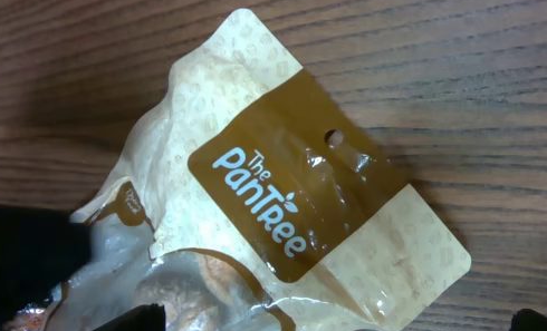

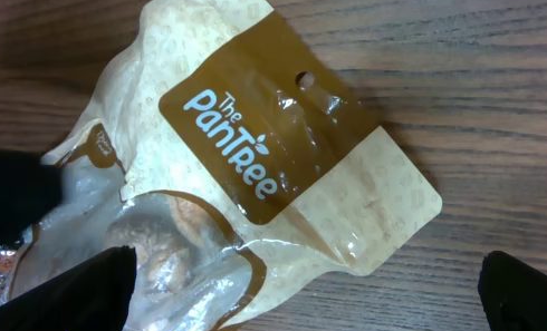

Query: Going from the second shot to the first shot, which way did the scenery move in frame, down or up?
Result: down
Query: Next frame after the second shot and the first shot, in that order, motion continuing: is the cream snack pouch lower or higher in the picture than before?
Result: lower
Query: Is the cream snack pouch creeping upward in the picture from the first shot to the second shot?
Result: yes
